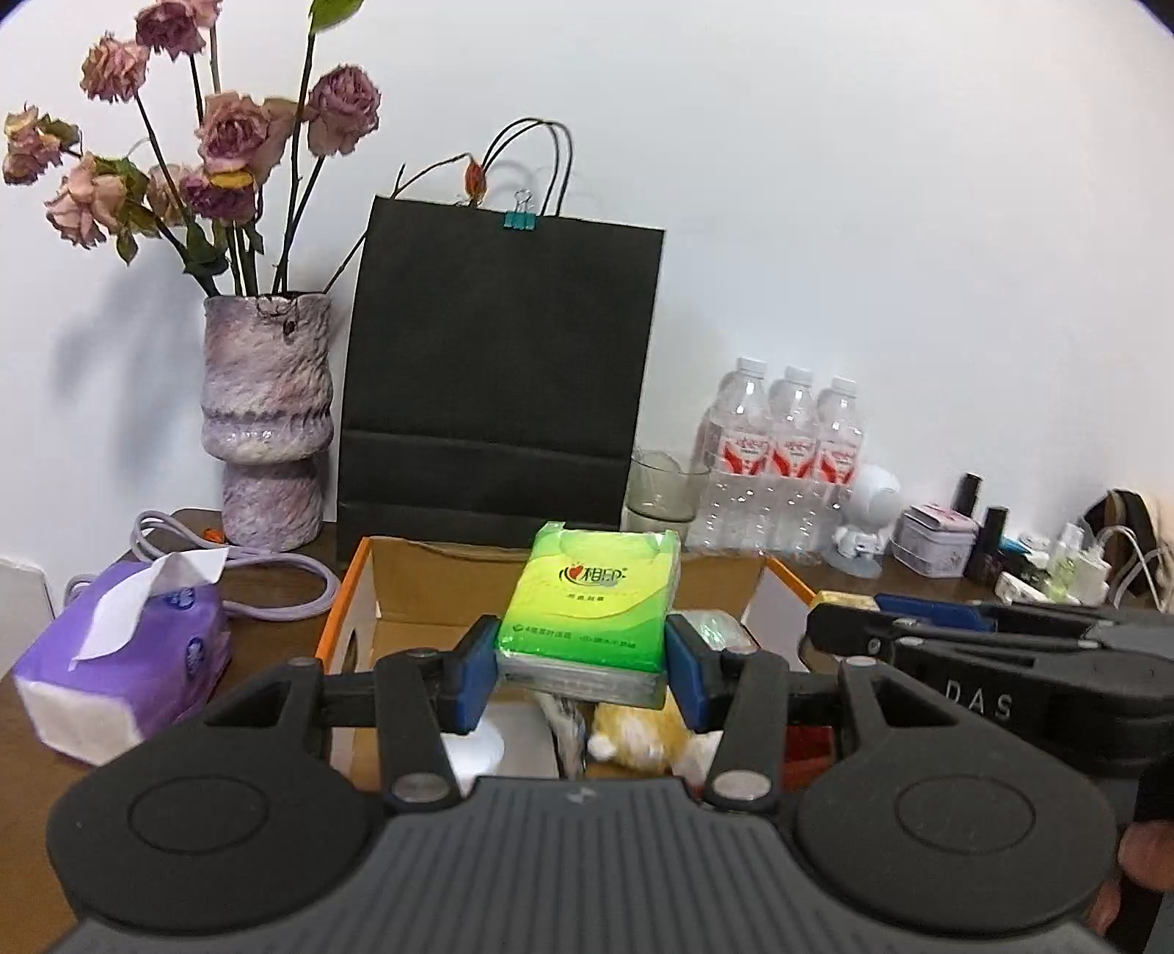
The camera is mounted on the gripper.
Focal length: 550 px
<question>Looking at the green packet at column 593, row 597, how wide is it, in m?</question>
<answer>About 0.045 meters.</answer>
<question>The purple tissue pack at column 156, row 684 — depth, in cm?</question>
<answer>About 20.3 centimeters.</answer>
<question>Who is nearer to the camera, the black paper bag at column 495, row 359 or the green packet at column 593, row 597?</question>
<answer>The green packet.</answer>
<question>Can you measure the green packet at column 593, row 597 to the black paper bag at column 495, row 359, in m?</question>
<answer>About 0.328 meters.</answer>
